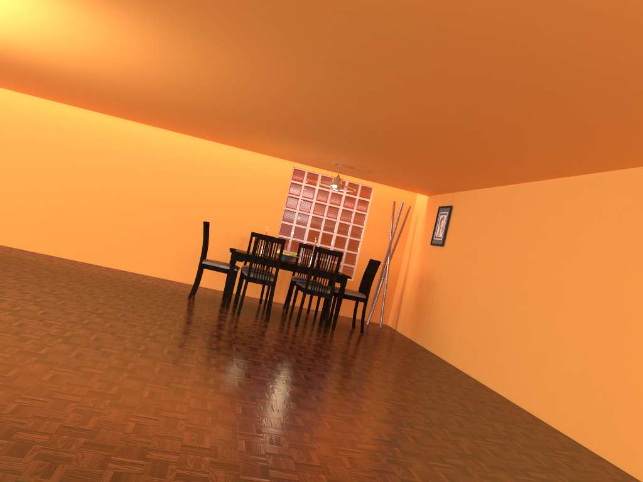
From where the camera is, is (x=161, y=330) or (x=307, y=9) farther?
(x=161, y=330)

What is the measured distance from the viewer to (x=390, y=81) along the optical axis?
2844mm

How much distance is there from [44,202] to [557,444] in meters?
5.90

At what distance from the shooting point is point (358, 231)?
7198mm

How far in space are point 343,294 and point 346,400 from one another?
2616mm

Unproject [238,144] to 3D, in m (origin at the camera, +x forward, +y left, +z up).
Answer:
(6.15, 0.91, 1.07)

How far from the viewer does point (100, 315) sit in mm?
3892

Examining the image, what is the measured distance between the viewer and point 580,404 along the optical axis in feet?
11.2

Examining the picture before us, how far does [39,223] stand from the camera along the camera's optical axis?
6520mm

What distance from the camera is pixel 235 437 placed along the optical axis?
221 centimetres

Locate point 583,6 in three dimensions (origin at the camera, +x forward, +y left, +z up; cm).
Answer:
(172, -81, 72)

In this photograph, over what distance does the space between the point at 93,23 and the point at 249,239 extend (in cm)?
412

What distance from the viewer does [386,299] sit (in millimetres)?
7274

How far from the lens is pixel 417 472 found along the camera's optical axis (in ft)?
7.44

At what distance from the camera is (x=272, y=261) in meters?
5.56

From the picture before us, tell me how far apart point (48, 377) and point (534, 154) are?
309 centimetres

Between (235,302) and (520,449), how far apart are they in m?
3.70

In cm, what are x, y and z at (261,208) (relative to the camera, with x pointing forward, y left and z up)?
(696, 75, 41)

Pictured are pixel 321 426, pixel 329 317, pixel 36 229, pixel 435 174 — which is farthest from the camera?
pixel 36 229

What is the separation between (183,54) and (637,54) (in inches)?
91.4

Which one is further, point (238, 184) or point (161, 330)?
point (238, 184)

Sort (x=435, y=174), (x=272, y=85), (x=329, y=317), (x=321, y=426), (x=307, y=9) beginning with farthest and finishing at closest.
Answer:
(x=329, y=317), (x=435, y=174), (x=272, y=85), (x=321, y=426), (x=307, y=9)

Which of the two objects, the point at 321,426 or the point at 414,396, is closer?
the point at 321,426
